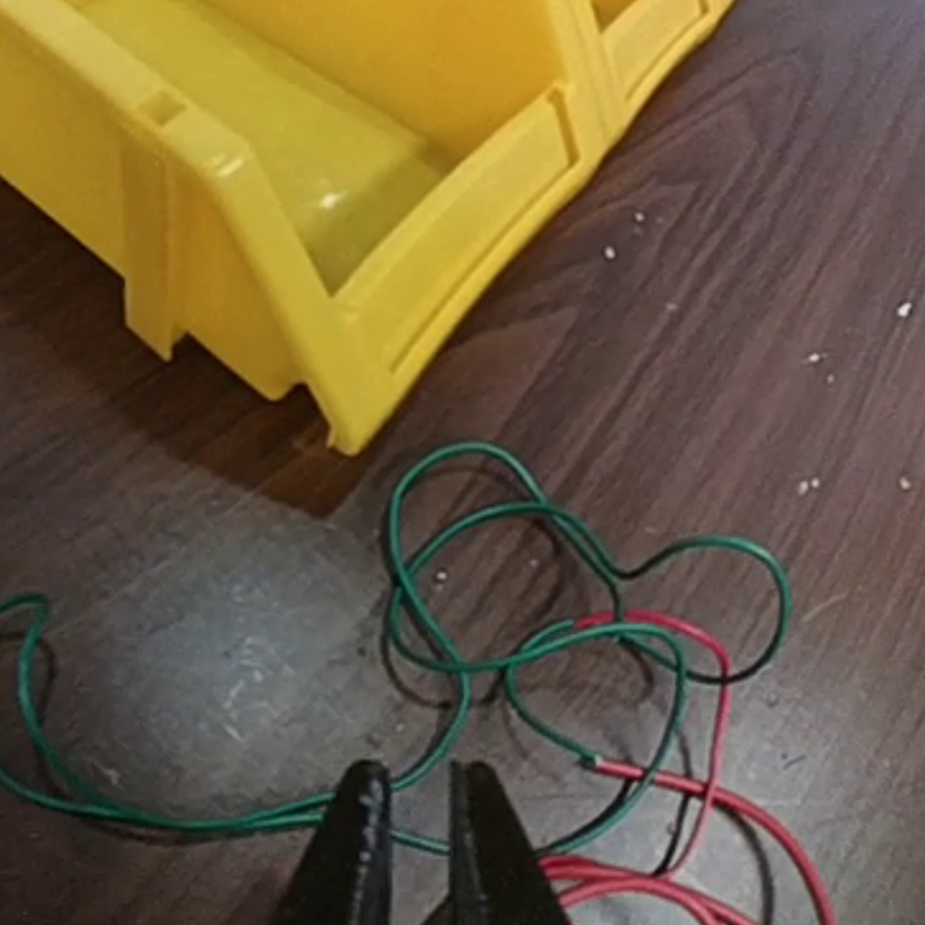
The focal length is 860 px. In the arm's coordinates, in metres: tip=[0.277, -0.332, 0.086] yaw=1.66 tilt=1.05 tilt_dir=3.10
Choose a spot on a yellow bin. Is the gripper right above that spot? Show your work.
Yellow bin: at (301, 59)
Going straight down, the gripper lands at: (335, 830)
Error right in the picture ≈ -0.026 m
Error up in the picture ≈ 0.217 m
Picture right, in the arm's axes = (cos(yaw), sin(yaw)) = (cos(1.66), sin(1.66)) = (-0.089, 0.996)
Picture up, in the arm's axes = (-sin(yaw), cos(yaw)) = (-0.996, -0.089)
Move = error right × picture right + error up × picture up = -0.026 × (-0.089, 0.996) + 0.217 × (-0.996, -0.089) = (-0.214, -0.045) m
Goal = tip + move = (0.277, -0.332) + (-0.214, -0.045) = (0.063, -0.377) m
Length of the move = √((-0.214)² + (-0.045)²) = 0.219 m
Lined up (within 0.02 m)? 0.219 ≥ 0.02, so no
